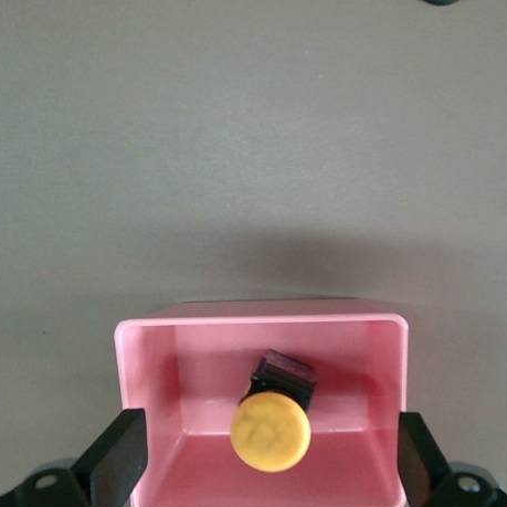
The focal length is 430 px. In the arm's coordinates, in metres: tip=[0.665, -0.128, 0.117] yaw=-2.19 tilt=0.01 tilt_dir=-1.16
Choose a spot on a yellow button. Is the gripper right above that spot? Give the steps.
Yellow button: at (271, 430)
Where the gripper would land: (285, 338)
Gap right in the picture ≈ -0.005 m
Gap up in the picture ≈ -0.023 m
Picture right, in the arm's axes = (cos(yaw), sin(yaw)) = (cos(-2.19), sin(-2.19)) = (-0.580, -0.814)
Picture up, in the arm's axes = (-sin(yaw), cos(yaw)) = (0.814, -0.580)
Move = gap right * picture right + gap up * picture up = -0.005 * (-0.580, -0.814) + (-0.023) * (0.814, -0.580) = (-0.016, 0.017) m
New position = tip + move = (0.665, -0.128) + (-0.016, 0.017) = (0.649, -0.111) m
Distance to move = sqrt((-0.016)^2 + 0.017^2) = 0.023 m
Lined up (within 0.02 m)? 0.023 >= 0.02, so no
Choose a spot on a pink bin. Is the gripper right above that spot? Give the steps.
Pink bin: at (189, 356)
Where the gripper would land: (285, 338)
Gap right in the picture ≈ -0.063 m
Gap up in the picture ≈ -0.012 m
Picture right, in the arm's axes = (cos(yaw), sin(yaw)) = (cos(-2.19), sin(-2.19)) = (-0.580, -0.814)
Picture up, in the arm's axes = (-sin(yaw), cos(yaw)) = (0.814, -0.580)
Move = gap right * picture right + gap up * picture up = -0.063 * (-0.580, -0.814) + (-0.012) * (0.814, -0.580) = (0.027, 0.058) m
New position = tip + move = (0.665, -0.128) + (0.027, 0.058) = (0.692, -0.070) m
Distance to move = sqrt(0.027^2 + 0.058^2) = 0.064 m
Lined up (within 0.02 m)? 0.064 >= 0.02, so no
